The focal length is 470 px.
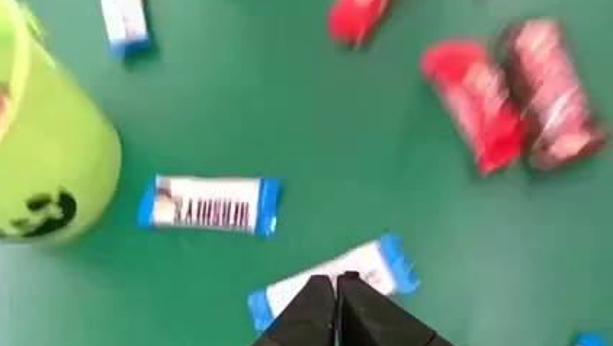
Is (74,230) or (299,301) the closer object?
(299,301)

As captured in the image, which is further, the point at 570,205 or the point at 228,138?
the point at 228,138

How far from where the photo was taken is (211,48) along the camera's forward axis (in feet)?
1.156

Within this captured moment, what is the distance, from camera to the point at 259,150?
316 millimetres

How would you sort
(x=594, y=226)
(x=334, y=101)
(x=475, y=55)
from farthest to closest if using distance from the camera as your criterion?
(x=334, y=101) → (x=475, y=55) → (x=594, y=226)

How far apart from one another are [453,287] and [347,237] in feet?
0.219

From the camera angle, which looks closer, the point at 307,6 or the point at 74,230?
the point at 74,230

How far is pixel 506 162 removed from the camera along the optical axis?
0.266 meters

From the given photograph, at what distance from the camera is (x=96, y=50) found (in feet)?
1.223

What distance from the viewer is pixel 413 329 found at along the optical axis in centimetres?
7.6

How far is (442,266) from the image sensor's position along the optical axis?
0.880 feet

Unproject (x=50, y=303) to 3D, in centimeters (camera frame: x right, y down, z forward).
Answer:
(-17.2, 8.7, 30.3)

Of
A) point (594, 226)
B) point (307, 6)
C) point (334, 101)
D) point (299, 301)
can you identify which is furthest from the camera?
point (307, 6)

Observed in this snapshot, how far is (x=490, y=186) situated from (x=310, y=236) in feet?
0.363

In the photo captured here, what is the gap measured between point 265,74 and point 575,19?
0.202 metres

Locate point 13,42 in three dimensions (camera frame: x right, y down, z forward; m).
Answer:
(-0.185, -0.082, 0.297)

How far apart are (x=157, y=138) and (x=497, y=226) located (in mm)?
230

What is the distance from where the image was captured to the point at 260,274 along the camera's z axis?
285 mm

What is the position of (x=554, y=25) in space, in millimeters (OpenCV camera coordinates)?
(156, -93, 310)

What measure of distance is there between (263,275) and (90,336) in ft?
0.394

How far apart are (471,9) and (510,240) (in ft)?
0.516

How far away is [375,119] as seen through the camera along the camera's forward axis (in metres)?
0.308

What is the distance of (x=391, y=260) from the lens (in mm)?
274
